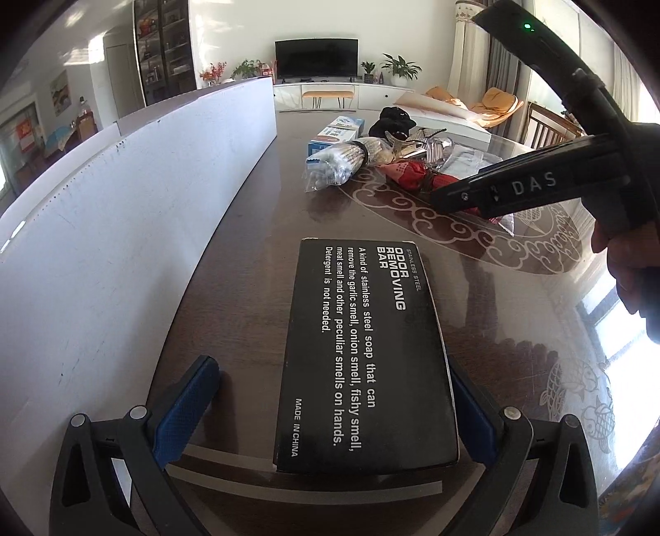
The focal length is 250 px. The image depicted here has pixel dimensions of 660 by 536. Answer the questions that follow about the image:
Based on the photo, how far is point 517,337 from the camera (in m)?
0.115

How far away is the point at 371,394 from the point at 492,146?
0.523 metres

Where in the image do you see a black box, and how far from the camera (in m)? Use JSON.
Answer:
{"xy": [367, 355], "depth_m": 0.085}

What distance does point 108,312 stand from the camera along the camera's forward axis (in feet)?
0.240

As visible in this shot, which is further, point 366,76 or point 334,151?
point 366,76

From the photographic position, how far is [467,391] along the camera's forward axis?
0.249ft

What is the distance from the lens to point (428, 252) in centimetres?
16.0

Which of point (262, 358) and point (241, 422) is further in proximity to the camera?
point (262, 358)

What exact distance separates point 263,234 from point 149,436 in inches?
5.67

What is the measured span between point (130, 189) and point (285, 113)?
47.9cm

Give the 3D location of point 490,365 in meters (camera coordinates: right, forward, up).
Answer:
(0.086, 0.106, -0.041)

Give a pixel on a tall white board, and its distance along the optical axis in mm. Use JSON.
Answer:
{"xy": [124, 215], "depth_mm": 79}

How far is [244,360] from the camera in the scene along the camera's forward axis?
0.370 feet

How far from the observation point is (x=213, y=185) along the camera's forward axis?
0.161 meters

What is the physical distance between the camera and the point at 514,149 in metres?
0.382

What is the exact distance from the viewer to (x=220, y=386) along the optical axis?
0.341 ft

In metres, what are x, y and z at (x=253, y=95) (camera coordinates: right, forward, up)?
(-0.073, 0.203, 0.198)

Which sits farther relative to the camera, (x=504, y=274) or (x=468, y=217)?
(x=468, y=217)

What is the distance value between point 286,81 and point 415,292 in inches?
116.89
